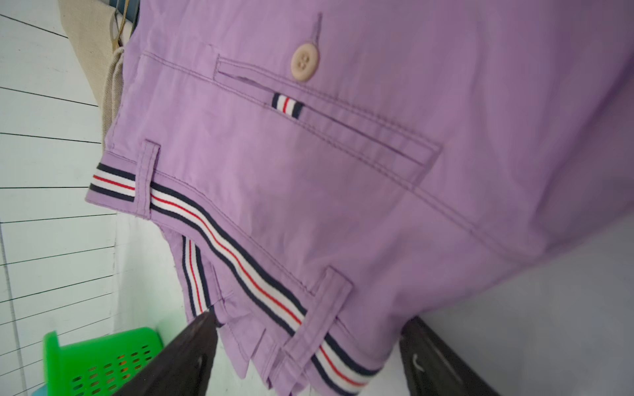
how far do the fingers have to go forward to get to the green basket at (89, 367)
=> 6.4 cm
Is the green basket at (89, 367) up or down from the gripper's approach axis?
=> down
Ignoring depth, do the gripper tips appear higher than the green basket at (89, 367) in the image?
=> yes
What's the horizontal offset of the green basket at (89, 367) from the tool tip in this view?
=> 22.5 cm to the left
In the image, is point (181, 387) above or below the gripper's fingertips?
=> below
